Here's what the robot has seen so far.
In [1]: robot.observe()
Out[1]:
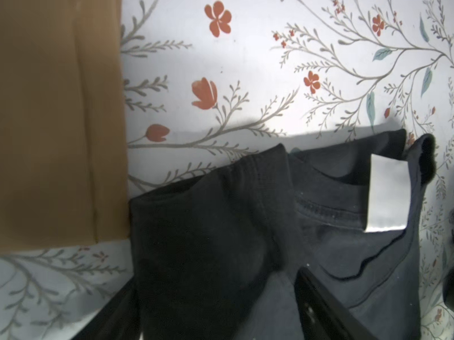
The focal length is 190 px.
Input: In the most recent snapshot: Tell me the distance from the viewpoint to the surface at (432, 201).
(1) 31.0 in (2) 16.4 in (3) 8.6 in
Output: 3
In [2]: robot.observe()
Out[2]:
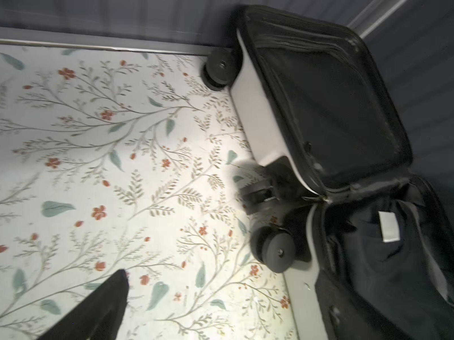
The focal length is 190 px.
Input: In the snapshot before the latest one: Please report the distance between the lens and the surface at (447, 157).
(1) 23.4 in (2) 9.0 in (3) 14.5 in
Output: 2
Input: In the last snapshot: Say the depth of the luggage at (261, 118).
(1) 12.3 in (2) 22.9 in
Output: 1
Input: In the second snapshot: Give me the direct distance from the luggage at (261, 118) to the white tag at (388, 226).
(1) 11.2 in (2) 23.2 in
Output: 1
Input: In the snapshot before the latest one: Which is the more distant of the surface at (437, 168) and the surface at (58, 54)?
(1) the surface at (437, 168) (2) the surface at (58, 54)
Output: 1
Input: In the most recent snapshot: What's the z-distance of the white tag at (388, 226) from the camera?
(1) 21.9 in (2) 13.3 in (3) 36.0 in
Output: 2
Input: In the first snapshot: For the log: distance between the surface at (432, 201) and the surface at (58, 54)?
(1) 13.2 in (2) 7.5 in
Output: 1
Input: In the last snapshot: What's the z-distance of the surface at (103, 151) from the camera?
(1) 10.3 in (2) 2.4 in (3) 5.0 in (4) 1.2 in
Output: 1
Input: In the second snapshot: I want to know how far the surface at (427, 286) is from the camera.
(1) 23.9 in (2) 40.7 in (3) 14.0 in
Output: 3
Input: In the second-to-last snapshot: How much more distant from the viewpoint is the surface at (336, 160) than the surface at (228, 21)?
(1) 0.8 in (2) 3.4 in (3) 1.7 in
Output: 1
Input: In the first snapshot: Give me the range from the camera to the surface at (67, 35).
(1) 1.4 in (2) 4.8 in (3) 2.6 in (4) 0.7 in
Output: 3
